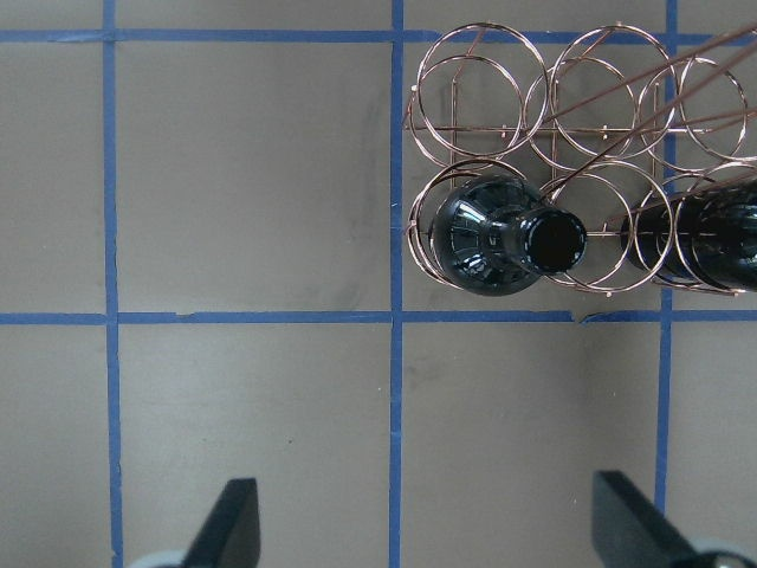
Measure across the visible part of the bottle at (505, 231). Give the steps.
Physical size ≈ 6.9 cm
Edges: (481, 176), (529, 286)
Size in the image = √((529 − 481)² + (286 − 176)²) = 120 px
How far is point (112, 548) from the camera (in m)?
0.482
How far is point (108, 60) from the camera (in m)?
0.458
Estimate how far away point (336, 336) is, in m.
0.476
